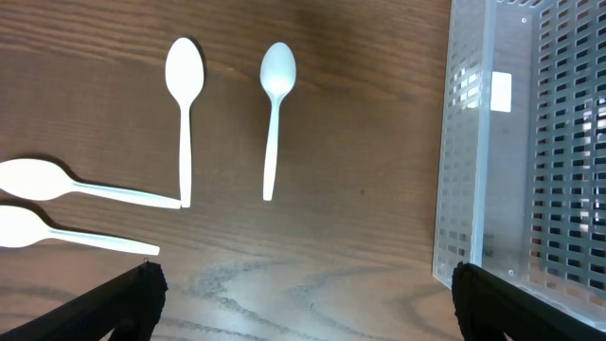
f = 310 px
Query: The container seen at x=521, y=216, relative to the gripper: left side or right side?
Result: From what I can see, right.
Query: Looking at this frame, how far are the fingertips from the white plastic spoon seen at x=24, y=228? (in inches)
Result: It's 13.0 inches.
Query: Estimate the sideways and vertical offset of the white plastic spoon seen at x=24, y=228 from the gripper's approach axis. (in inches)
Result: Move the gripper 10.5 inches left and 4.1 inches down.
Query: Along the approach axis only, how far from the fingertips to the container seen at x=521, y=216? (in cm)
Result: 21.5 centimetres forward.
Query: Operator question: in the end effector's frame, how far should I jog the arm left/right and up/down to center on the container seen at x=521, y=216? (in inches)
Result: The in-plane displacement from the gripper axis to the container seen at x=521, y=216 amounts to 9.5 inches right and 4.9 inches down.
